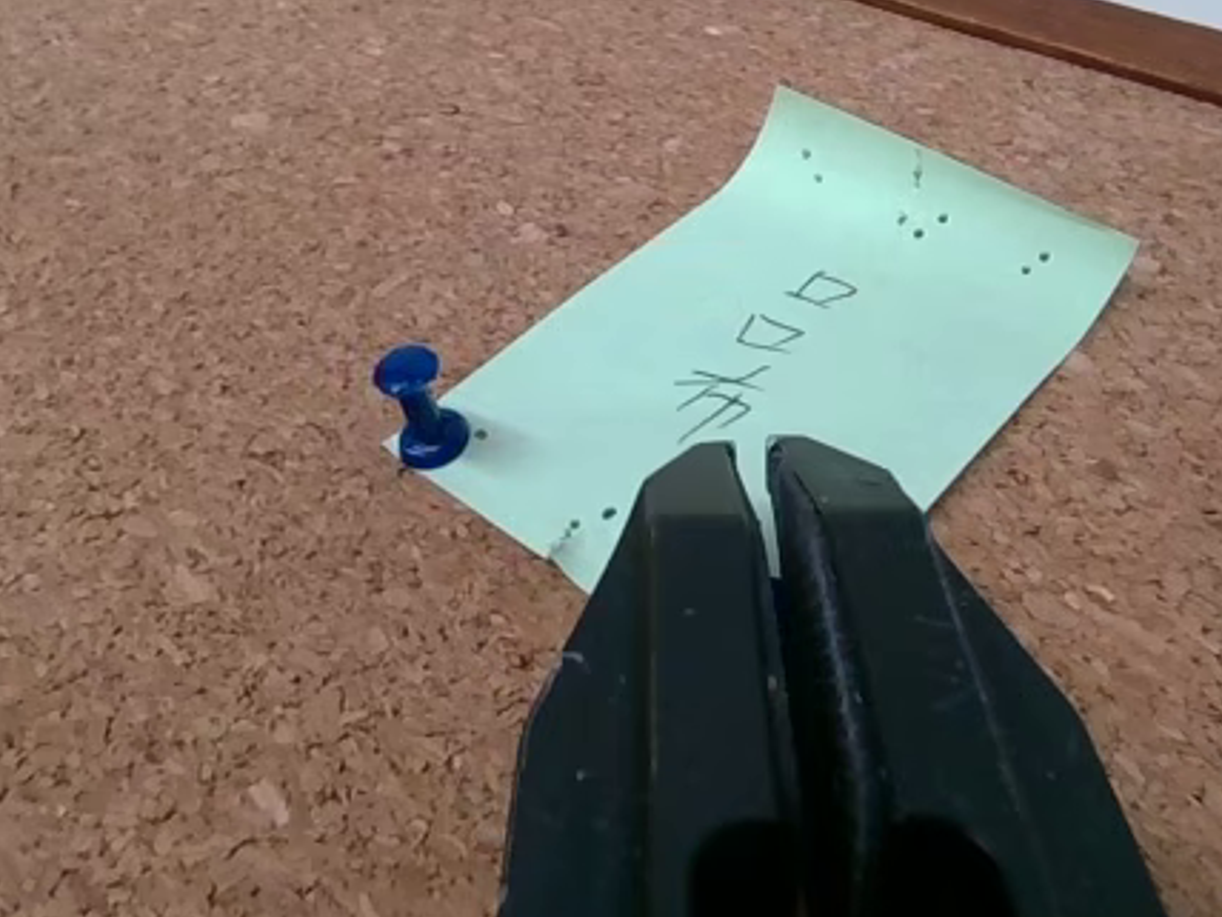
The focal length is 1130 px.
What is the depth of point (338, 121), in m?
0.169
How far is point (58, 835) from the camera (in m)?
0.093
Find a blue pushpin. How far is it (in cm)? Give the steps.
Pixel: (421, 409)
Endpoints: (392, 349), (444, 464)
Size in pixels = sqrt((444 - 392)**2 + (464 - 349)**2) = 126 px
True size ~ 1.4 cm
Depth = focal length * true size / size in pixels = 1130 * 1.4 / 126 = 12.6 cm
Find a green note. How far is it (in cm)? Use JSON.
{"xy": [803, 344], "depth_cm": 13.1}
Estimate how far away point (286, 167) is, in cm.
16.2
